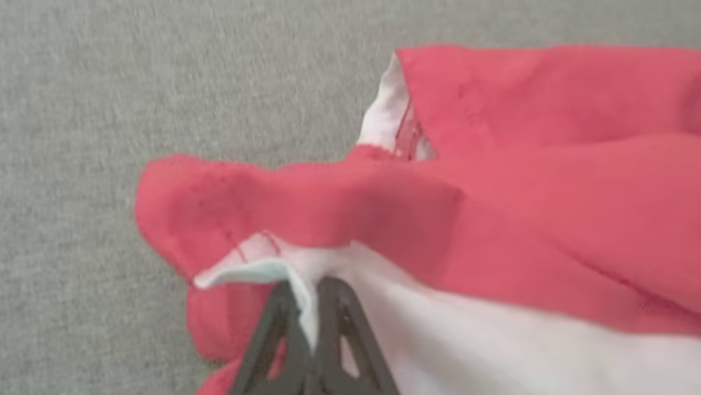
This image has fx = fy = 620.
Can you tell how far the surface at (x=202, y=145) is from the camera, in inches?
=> 7.0 inches
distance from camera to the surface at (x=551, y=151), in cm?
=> 14.2 centimetres
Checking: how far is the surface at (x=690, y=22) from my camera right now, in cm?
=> 24.2 centimetres
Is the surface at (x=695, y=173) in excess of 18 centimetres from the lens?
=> no
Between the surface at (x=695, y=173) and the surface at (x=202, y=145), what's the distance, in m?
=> 0.122 metres
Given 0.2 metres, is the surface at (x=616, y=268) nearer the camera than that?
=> yes
